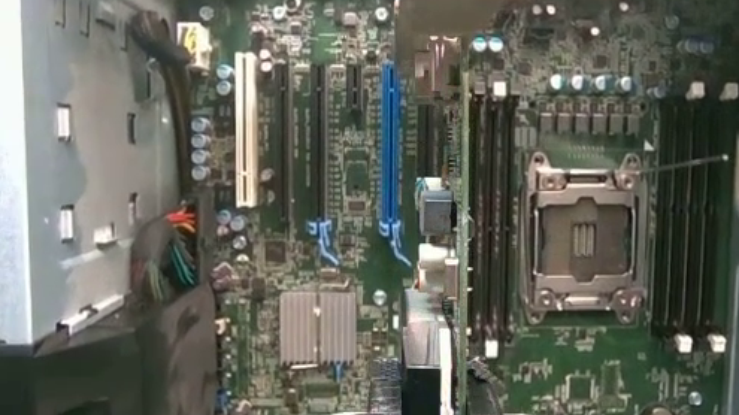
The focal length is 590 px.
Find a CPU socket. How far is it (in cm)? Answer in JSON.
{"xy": [584, 215], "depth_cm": 34.8}
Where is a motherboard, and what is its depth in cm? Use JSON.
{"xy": [538, 181], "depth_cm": 34.5}
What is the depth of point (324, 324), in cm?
34.3
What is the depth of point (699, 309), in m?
0.355
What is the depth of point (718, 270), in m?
0.355
